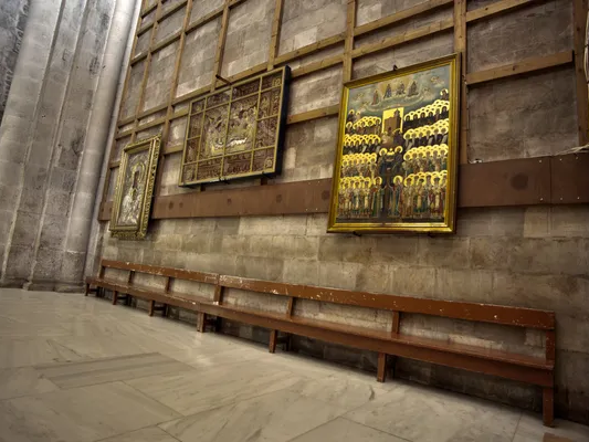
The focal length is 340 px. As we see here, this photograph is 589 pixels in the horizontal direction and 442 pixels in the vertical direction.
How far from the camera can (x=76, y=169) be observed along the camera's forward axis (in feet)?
28.5

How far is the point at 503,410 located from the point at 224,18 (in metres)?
7.27

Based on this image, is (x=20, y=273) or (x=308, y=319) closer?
(x=308, y=319)

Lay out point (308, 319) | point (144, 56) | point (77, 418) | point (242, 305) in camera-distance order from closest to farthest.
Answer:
point (77, 418) < point (308, 319) < point (242, 305) < point (144, 56)

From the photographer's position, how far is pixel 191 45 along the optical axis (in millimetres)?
7313

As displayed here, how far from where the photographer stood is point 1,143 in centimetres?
819

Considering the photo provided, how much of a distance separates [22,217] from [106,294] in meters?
2.86

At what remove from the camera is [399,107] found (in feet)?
12.7

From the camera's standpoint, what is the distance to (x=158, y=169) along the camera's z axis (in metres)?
6.96

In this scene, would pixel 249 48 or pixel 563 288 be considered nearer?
pixel 563 288

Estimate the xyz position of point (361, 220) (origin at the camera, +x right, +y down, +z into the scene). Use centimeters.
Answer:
(76, -1, 384)

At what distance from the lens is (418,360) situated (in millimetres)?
3293

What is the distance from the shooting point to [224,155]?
5.60 metres

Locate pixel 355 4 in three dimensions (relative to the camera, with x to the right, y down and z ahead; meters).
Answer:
(0.84, -2.98, 4.69)

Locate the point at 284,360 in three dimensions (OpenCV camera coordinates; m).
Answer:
(-0.11, 1.48, 3.59)

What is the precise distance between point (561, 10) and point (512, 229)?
2.15 meters

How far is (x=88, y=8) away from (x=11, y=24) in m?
2.12

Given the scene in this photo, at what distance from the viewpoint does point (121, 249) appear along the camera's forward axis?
7.50 meters

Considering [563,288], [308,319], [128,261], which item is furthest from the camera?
[128,261]

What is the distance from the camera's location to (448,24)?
12.5 feet

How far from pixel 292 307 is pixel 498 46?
3608mm

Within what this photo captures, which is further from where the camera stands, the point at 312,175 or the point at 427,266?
the point at 312,175

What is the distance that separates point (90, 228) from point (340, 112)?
7.36 meters
